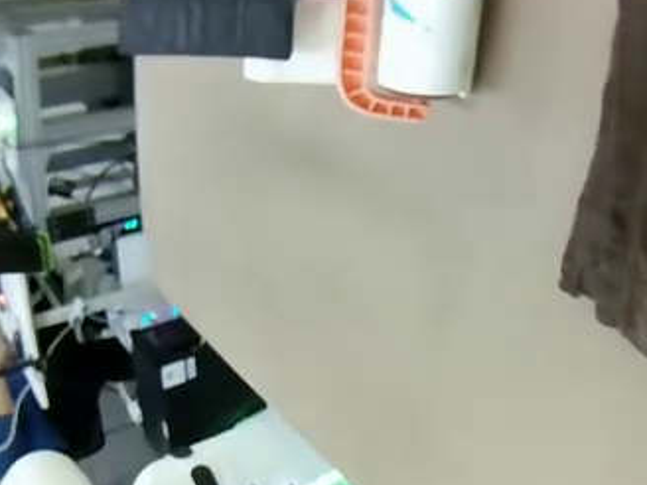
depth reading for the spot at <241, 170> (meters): 0.59
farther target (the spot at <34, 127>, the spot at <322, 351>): spot at <34, 127>
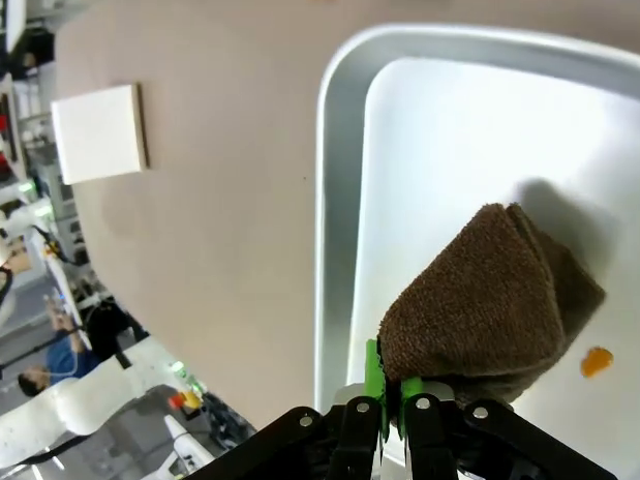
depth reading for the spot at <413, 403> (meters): 0.10
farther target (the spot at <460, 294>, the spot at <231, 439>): spot at <231, 439>
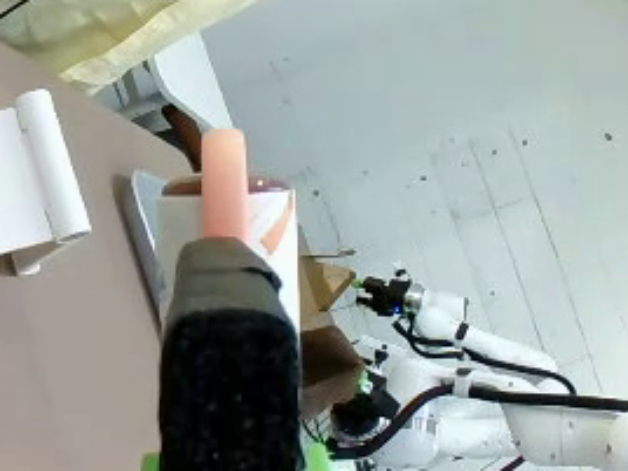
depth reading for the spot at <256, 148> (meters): 4.20
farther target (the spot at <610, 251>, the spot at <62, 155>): spot at <610, 251>
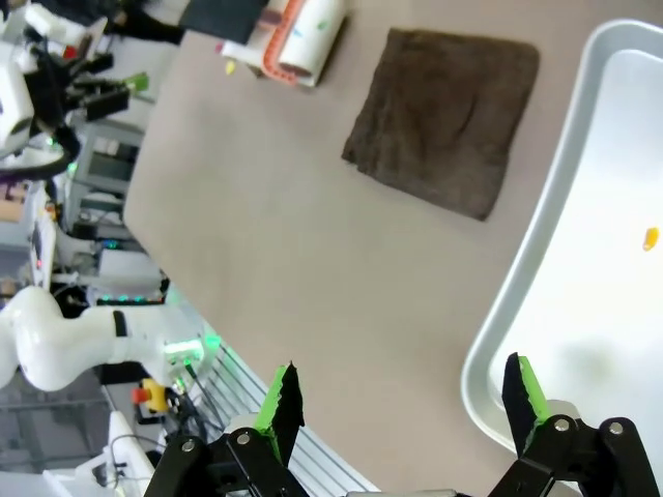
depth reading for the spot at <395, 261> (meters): 0.33
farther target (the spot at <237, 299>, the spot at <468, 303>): spot at <237, 299>
